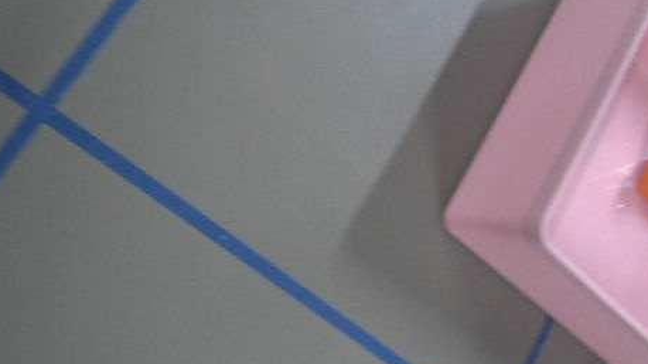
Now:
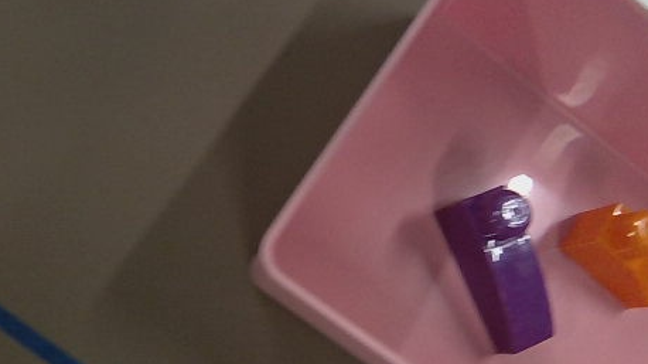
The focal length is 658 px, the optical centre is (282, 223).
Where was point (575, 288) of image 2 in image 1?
[638, 218]
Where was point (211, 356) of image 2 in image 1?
[413, 288]
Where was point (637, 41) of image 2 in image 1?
out of view
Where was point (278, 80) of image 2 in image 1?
[459, 52]
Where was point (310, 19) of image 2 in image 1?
out of view
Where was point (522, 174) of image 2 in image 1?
[615, 131]
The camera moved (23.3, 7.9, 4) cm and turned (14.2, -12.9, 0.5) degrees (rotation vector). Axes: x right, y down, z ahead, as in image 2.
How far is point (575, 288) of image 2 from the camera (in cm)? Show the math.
In image 1: (638, 218)
Lens distortion: small
With the camera's turn undone = (638, 218) rotated by (-14.2, 12.9, -0.5) degrees = (878, 394)
Disparity in x = 878 - 575 = 303 px
Pixels from centre = 878 - 282 = 596 px
Depth = (focal length * move right - pixels from centre * move ahead) / disparity = (658 * 23.3 - 596 * 4) / 303 = (15331.4 - 2384) / 303 = 12947.4 / 303 = 42.7 cm
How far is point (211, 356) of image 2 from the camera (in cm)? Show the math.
In image 1: (413, 288)
Lens distortion: small
With the camera's turn undone = (413, 288) rotated by (-14.2, 12.9, -0.5) degrees = (593, 471)
Disparity in x = 593 - 211 = 382 px
Pixels from centre = 593 - 282 = 311 px
Depth = (focal length * move right - pixels from centre * move ahead) / disparity = (658 * 23.3 - 311 * 4) / 382 = (15331.4 - 1244) / 382 = 14087.4 / 382 = 36.9 cm
